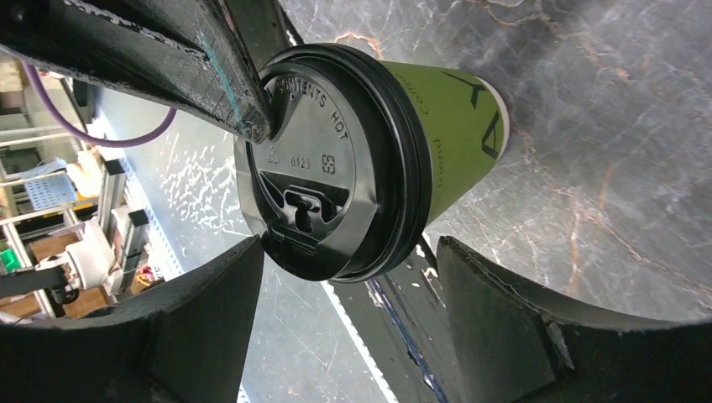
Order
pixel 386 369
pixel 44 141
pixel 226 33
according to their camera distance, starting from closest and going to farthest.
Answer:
pixel 226 33 < pixel 386 369 < pixel 44 141

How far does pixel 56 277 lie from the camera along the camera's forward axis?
2.643ft

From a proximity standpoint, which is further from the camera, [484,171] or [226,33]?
[484,171]

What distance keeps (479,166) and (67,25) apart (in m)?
0.15

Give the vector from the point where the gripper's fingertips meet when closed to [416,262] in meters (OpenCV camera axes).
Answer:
(0.047, 0.027, 0.115)

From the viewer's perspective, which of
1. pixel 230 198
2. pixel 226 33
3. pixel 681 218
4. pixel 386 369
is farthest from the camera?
pixel 230 198

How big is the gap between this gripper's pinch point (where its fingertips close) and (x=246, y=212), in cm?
4.5

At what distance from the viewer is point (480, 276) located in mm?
101

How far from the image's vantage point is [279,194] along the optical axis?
137mm

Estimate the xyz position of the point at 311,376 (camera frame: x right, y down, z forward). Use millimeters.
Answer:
(-49, 199, 414)

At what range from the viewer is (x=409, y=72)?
0.14 metres

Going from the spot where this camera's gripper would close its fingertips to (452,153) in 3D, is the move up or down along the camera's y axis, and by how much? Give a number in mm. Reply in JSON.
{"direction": "up", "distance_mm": 35}

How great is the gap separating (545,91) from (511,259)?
9.6cm

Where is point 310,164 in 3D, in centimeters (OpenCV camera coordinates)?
(-1.5, -1.3, 12.3)

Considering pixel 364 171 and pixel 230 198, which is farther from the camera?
pixel 230 198

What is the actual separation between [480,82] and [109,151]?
71.6 centimetres

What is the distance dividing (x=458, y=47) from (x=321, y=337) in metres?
0.30

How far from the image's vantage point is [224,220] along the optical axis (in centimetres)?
44.2

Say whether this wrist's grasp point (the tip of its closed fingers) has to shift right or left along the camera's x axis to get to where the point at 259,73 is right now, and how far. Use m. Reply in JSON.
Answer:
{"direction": "left", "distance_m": 0.033}

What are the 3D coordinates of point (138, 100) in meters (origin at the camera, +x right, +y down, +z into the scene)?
(-0.309, -0.147, 0.517)

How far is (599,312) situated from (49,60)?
0.15 meters

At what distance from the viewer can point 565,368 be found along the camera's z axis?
0.200 feet

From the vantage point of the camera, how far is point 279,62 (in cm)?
12.4

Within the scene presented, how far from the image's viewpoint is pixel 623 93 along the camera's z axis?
15.8cm

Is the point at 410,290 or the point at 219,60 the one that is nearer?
the point at 219,60

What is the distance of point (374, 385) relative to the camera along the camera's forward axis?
1.112 ft

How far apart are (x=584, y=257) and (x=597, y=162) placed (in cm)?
5.0
